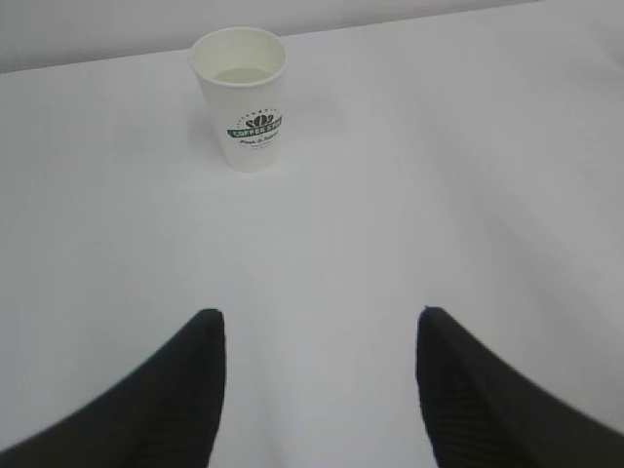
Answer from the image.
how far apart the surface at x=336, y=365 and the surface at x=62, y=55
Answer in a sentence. They're about 516 millimeters apart.
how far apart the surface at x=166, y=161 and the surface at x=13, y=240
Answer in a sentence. They're about 153 millimeters apart.
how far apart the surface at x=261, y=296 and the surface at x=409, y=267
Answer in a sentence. They're about 128 millimeters apart.
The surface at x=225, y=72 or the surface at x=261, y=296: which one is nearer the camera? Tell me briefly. the surface at x=261, y=296
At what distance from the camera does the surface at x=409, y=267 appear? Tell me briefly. About 411 millimeters.
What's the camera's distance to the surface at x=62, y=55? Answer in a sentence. The surface at x=62, y=55 sits about 603 millimeters away.
